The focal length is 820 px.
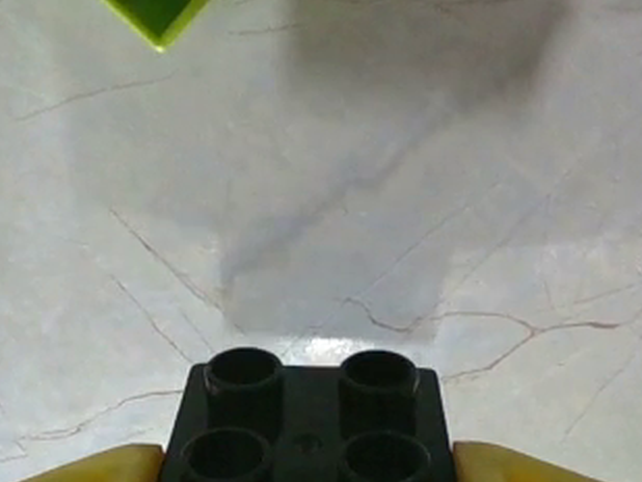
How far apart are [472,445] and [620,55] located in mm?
54

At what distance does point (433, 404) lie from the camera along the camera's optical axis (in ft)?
0.318

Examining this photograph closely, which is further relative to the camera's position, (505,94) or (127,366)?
(127,366)

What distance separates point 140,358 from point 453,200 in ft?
0.181

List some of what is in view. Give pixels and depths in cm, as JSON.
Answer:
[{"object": "black brick", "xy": [308, 439], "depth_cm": 9.1}]

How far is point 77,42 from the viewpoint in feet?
0.361

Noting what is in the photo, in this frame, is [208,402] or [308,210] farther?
[308,210]

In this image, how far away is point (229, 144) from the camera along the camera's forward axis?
0.115 m

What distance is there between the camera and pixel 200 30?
0.108 m

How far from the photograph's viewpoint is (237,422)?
93mm

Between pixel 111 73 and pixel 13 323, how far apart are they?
4.5 centimetres

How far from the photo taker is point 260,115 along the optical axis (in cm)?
11.3

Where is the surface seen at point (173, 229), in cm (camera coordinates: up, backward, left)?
(0.2, -12.1, 2.2)

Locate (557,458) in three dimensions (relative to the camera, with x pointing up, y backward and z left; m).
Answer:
(-0.034, -0.133, -0.038)

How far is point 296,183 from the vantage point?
11.7 cm

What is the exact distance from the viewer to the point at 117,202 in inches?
4.70

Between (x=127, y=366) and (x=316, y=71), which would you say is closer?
(x=316, y=71)

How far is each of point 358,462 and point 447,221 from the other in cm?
4.4
